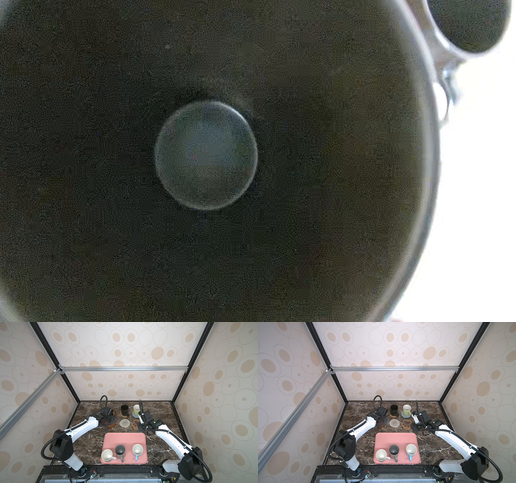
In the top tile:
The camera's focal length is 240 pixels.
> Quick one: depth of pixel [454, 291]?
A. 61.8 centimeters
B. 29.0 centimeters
B.
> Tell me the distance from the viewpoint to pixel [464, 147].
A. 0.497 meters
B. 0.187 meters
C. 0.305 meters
C.
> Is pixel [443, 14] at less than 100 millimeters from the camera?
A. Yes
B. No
B.
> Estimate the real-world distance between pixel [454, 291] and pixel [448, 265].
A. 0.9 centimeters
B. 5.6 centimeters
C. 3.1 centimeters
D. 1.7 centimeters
C.
